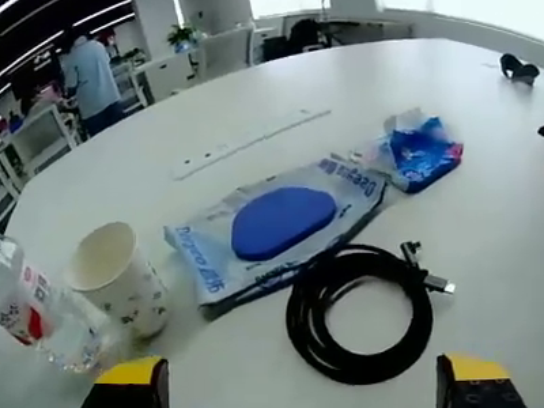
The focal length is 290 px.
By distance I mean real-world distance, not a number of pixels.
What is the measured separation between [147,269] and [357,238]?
18.1 centimetres

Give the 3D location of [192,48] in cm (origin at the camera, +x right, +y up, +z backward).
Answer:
(-90.3, 175.8, -280.8)

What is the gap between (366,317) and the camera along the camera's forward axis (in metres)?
0.192

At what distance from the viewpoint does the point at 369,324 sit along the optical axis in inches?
7.34

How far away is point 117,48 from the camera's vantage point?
4.344 m

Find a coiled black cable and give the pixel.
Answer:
(358, 312)

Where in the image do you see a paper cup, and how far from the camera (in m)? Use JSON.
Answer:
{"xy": [120, 275], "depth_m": 0.165}

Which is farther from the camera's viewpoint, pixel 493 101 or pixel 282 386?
pixel 493 101

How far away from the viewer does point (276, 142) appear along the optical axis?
43.7 cm

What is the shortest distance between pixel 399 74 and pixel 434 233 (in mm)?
608

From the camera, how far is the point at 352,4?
2347 millimetres

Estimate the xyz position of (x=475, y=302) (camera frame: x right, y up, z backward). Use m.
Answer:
(0.160, -0.073, -0.176)

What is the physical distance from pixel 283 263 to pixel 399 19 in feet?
9.069

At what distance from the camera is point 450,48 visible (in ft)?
3.549

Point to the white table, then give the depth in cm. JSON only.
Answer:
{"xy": [537, 245], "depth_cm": 19.7}

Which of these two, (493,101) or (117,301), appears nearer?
(117,301)

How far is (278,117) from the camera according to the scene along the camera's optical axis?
0.515m

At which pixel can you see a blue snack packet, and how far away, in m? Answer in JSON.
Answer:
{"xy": [420, 150], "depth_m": 0.330}

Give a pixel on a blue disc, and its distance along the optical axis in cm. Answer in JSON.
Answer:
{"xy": [279, 226], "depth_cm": 26.8}

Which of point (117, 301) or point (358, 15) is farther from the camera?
point (358, 15)

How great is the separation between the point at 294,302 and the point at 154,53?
18.539 ft

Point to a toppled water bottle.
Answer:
(21, 295)

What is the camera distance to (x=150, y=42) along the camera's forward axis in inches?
171.94
